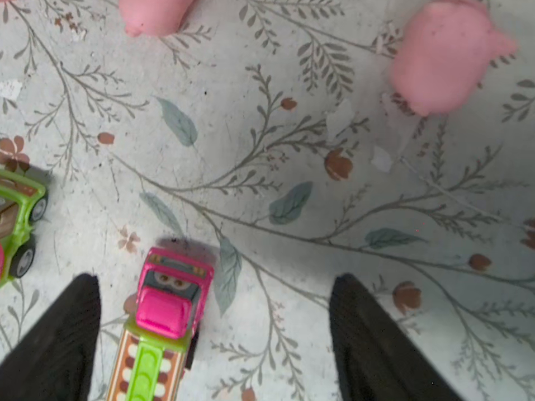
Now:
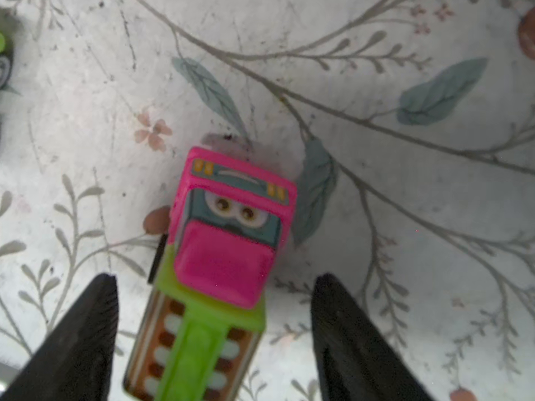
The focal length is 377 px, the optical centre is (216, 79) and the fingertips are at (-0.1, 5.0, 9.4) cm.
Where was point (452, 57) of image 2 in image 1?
[293, 182]
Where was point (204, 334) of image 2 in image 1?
[150, 356]
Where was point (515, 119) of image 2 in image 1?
[335, 217]
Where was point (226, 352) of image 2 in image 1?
[163, 368]
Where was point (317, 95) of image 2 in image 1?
[222, 210]
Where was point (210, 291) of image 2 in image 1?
[153, 328]
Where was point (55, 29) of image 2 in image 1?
[73, 181]
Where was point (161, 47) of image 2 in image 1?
[133, 187]
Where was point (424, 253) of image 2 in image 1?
[302, 312]
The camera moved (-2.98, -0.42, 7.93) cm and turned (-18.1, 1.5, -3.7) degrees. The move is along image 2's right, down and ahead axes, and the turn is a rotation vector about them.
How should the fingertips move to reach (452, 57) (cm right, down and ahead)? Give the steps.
In image 1: (293, 182)
Lens distortion: small
Without the rotation = (293, 182) rotated by (18.1, -1.5, 3.7) degrees = (277, 65)
Disparity in x = 277 - 452 = -175 px
Pixels from centre = 277 - 216 = 61 px
Depth = (focal length × move right - pixels from centre × move ahead) / disparity = (377 × (-2.98) - 61 × 7.93) / (-175) = (-1123.46 - 483.73) / (-175) = -1607.19 / (-175) = 9.2 cm
Right of the camera = (x - centre x) × depth / focal length = (452 - 216) × 9.2 / 377 = 5.8 cm
Down from the camera = (y - centre y) × depth / focal length = (57 - 79) × 9.2 / 377 = -0.5 cm
Offset = (right, down, depth) - fingertips = (5.8, -0.5, 9.2) - (-0.1, 5.0, 9.4) = (5.9, -5.5, -0.2) cm
Would the fingertips close on that exact spot? no
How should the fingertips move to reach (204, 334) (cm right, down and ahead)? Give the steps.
In image 1: (150, 356)
Lens distortion: small
Without the rotation = (150, 356) rotated by (18.1, -1.5, 3.7) degrees = (139, 200)
Disparity in y = 200 - 334 = -134 px
Pixels from centre = 200 - 79 = 121 px
Depth = (focal length × move down - pixels from centre × move ahead) / disparity = (377 × (-0.42) - 121 × 7.93) / (-134) = (-158.34 - 959.53) / (-134) = -1117.87 / (-134) = 8.3 cm
Right of the camera ≈ -0.3 cm
Down from the camera ≈ 5.3 cm
Offset = (right, down, depth) - fingertips = (-0.3, 5.3, 8.3) - (-0.1, 5.0, 9.4) = (-0.2, 0.3, -1.1) cm
Would the fingertips close on that exact spot? yes
